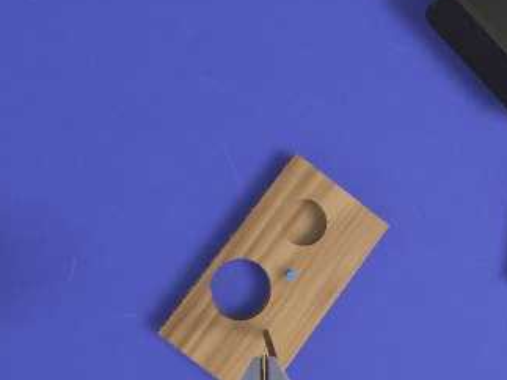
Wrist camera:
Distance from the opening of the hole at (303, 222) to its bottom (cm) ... 1
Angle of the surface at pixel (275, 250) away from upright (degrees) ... 90
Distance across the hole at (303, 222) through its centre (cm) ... 3
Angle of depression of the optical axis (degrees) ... 86
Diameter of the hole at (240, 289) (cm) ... 4
